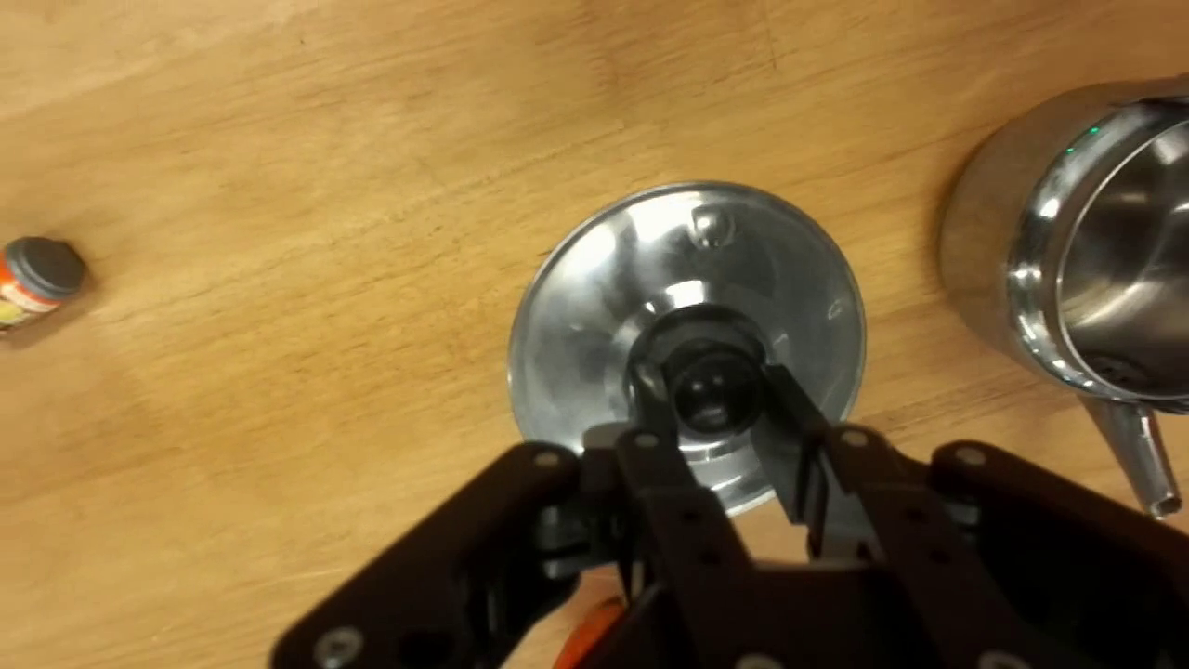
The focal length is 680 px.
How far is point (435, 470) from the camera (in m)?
0.328
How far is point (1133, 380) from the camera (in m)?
0.252
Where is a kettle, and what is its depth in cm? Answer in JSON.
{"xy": [1004, 242], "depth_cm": 24.0}
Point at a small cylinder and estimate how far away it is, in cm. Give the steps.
Pixel: (42, 270)
Edge pixels: (44, 237), (44, 313)
Apparent size = 313 - 237 = 76 px
Real size ~ 3.2 cm
Distance = focal length * real size / apparent size = 680 * 3.2 / 76 = 28.6 cm
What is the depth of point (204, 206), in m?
0.284
